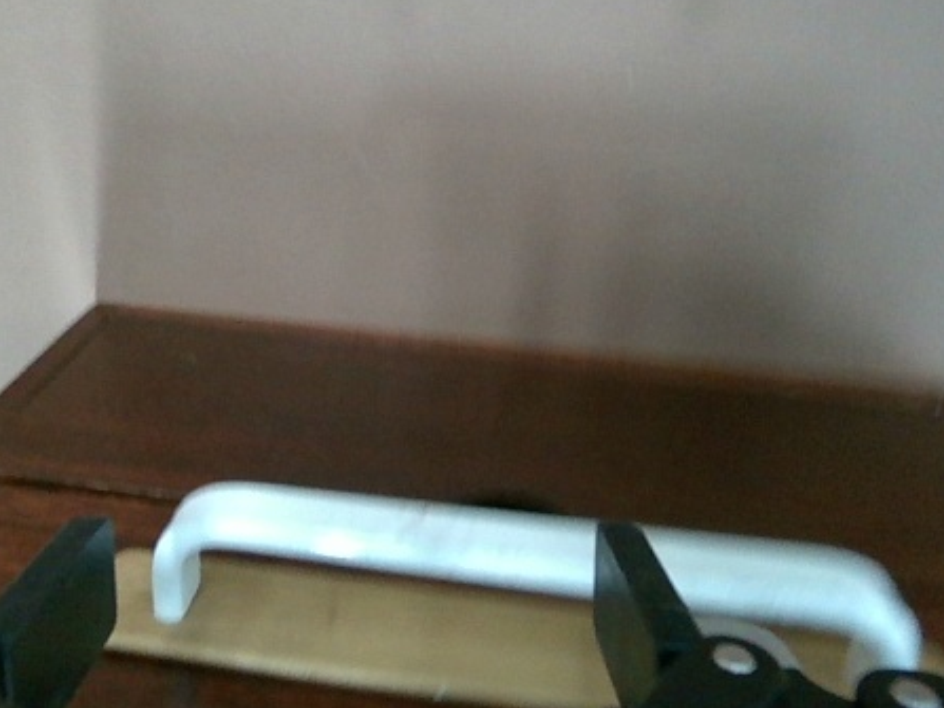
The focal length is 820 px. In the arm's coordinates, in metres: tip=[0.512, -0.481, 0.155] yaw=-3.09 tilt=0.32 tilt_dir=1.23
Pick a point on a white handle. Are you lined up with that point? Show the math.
White handle: pixel (824, 588)
Spot straight below the gripper: (366, 514)
Gap right in the image ≈ 0.097 m
Gap up in the image ≈ -0.011 m
Image right, in the arm's axes = (cos(yaw), sin(yaw)) = (cos(-3.09), sin(-3.09)) = (-0.999, -0.052)
Image up, in the arm's axes = (-sin(yaw), cos(yaw)) = (0.052, -0.999)
Move = gap right × image right + gap up × image up = 0.097 × (-0.999, -0.052) + (-0.011) × (0.052, -0.999) = (-0.097, 0.006) m
New position = tip + move = (0.512, -0.481) + (-0.097, 0.006) = (0.415, -0.475) m
Distance to move = √((-0.097)² + 0.006²) = 0.097 m
Lined up (within 0.02 m)? 0.097 ≥ 0.02, so no
